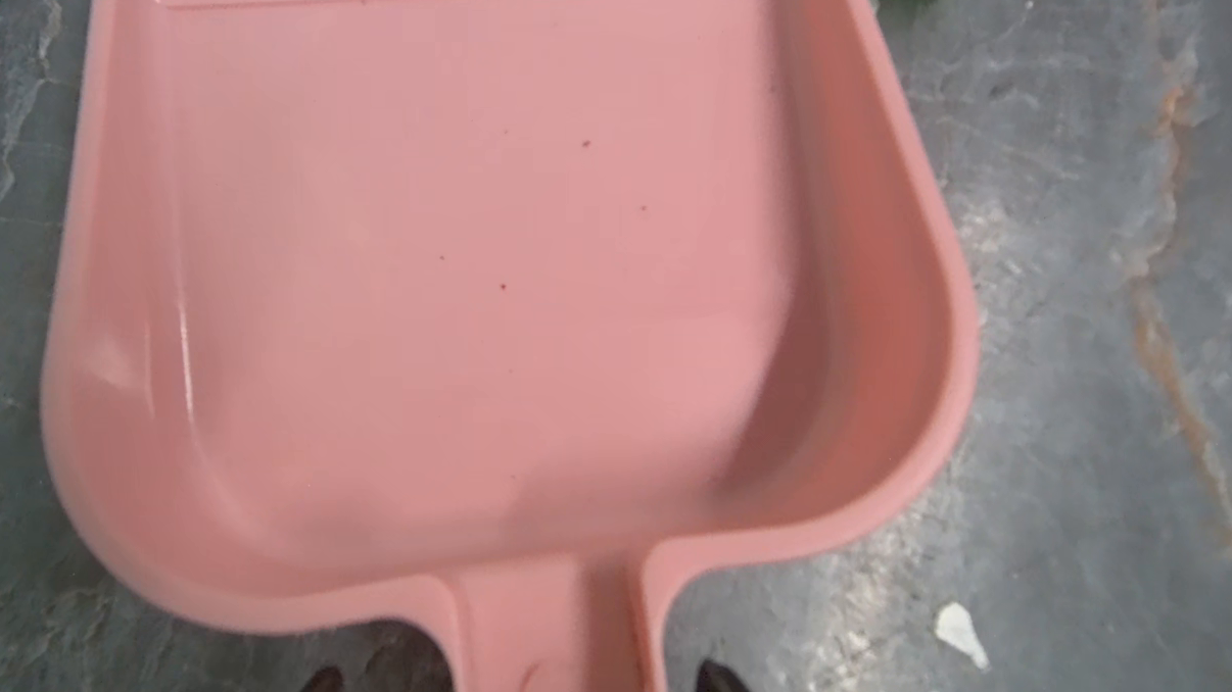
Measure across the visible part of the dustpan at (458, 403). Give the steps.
Actual size ≈ 13.1 cm
Opposite edges: (45, 434), (977, 366)
Size in the image = √((977 - 45)² + (434 - 366)²) = 934 px
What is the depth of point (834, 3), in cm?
13.0
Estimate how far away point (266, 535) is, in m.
0.12
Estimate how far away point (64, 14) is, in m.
0.15
